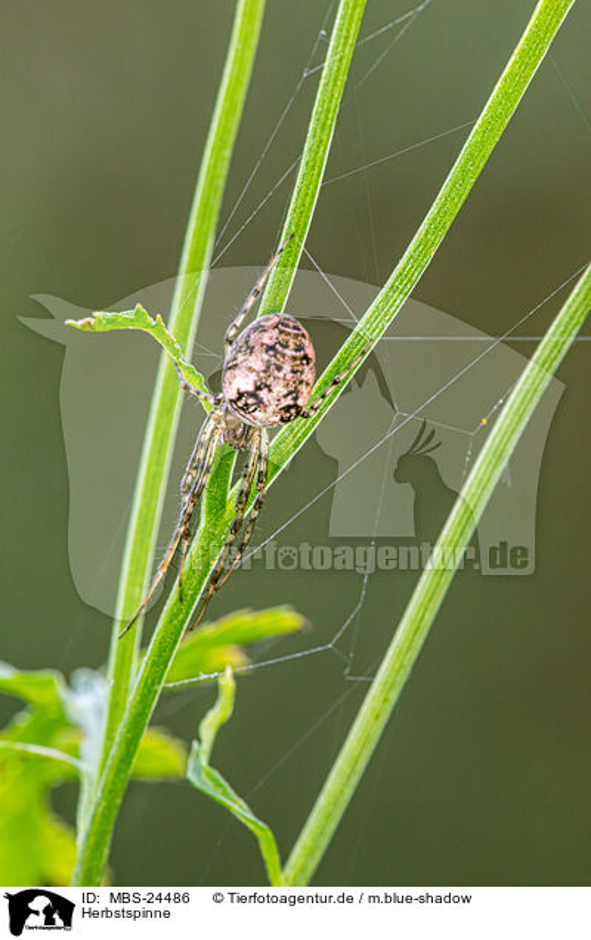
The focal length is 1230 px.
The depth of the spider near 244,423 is 7.4 centimeters.
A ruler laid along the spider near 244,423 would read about 2.4 centimeters.
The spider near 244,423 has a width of 0.7 centimeters.
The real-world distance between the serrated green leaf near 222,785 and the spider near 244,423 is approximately 2.2 centimeters.
